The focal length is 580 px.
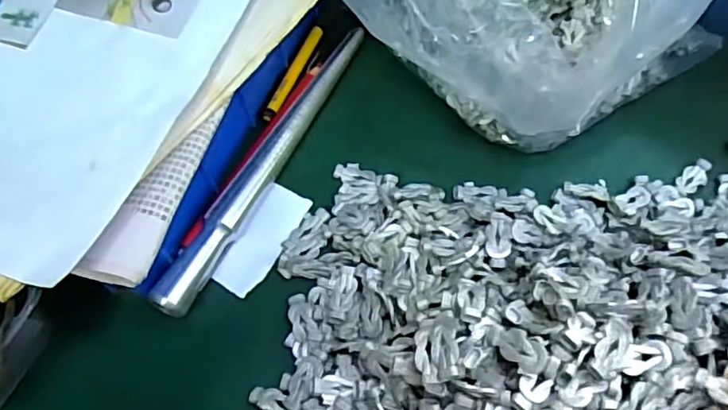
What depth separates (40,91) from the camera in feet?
0.97

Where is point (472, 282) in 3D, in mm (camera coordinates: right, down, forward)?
(55, 39, 294)

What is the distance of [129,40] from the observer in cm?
30.6

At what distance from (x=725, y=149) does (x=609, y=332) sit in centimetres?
21.1

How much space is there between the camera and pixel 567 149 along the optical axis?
0.40m

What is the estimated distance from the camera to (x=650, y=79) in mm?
409

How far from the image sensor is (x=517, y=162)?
0.40 m

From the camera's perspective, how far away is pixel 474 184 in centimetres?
38.5

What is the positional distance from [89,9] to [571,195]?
306 millimetres

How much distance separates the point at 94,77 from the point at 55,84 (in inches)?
0.76

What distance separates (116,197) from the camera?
10.36 inches

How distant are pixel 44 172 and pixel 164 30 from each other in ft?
0.31

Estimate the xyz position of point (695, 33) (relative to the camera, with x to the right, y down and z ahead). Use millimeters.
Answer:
(244, -126, 429)

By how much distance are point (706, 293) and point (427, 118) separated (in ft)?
0.69

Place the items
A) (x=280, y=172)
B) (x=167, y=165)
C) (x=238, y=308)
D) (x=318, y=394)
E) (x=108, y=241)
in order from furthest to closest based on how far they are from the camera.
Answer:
(x=280, y=172) → (x=238, y=308) → (x=318, y=394) → (x=167, y=165) → (x=108, y=241)

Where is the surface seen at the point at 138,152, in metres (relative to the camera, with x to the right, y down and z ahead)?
(-0.106, -0.025, 0.276)

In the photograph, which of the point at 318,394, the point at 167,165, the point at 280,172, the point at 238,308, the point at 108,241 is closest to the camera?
the point at 108,241

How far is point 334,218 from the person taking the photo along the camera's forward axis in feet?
1.21

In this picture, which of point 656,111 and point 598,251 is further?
point 656,111

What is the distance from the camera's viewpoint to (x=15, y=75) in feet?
0.98

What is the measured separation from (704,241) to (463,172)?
147mm

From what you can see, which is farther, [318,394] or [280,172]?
[280,172]

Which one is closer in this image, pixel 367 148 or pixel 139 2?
pixel 139 2
